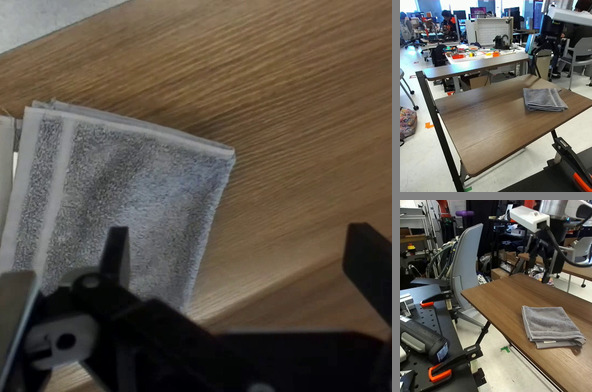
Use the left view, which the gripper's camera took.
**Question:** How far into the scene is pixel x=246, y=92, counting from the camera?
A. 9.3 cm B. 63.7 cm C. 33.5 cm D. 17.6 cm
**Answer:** C

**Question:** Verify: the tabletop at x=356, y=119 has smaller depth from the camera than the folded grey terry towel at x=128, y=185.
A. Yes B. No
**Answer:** B

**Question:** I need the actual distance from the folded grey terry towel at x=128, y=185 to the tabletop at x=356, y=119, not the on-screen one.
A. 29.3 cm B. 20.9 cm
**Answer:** B

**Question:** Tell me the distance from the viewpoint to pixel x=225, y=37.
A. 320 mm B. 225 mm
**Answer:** A

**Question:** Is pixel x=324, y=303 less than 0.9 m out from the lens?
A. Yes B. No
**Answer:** A

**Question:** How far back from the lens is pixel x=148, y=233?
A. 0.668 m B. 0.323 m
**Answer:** B

